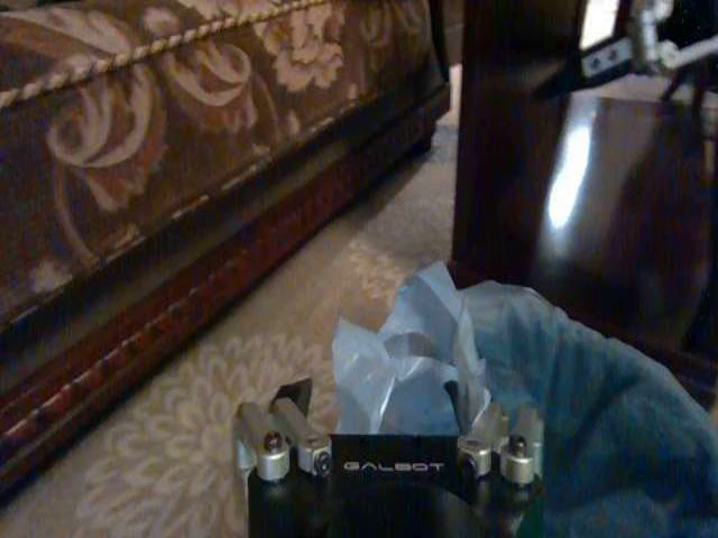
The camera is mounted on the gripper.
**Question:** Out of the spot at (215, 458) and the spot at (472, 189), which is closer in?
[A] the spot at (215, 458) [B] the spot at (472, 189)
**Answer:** A

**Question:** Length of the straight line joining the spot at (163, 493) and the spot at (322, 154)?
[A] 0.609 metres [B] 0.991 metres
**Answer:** A

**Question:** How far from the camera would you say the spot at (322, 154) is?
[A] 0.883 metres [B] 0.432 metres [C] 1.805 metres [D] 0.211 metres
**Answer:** A

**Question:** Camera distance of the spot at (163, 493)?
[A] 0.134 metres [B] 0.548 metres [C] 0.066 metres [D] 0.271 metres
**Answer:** B

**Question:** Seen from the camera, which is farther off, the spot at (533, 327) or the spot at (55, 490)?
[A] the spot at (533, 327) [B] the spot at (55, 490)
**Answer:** B

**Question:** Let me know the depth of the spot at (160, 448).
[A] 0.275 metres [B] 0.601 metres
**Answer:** B

